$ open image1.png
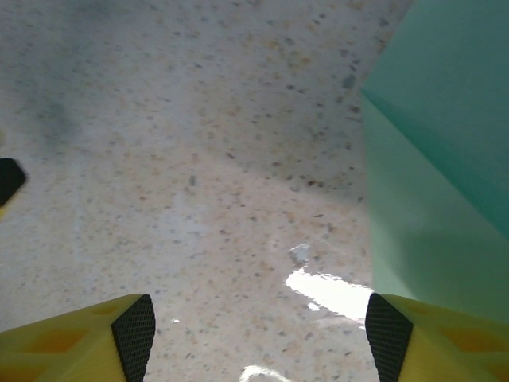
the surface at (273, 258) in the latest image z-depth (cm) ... 14.0
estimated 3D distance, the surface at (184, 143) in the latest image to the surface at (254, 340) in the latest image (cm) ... 10.4
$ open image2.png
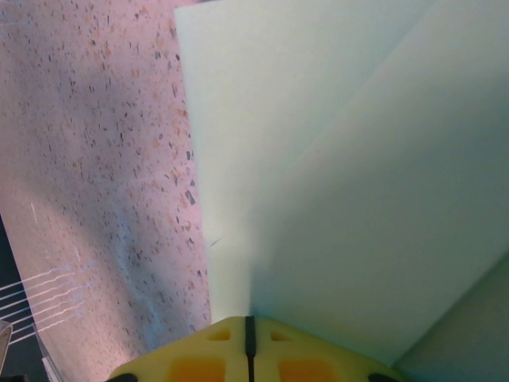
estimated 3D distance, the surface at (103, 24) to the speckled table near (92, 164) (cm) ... 6.6
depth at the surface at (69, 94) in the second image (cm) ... 16.1
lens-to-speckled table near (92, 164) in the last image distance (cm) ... 16.2
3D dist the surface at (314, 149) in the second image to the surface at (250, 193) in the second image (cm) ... 2.1
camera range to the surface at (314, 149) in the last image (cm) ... 6.5
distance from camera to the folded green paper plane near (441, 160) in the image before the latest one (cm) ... 9.9
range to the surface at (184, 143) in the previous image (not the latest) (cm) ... 15.4
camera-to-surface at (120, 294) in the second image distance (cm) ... 18.1
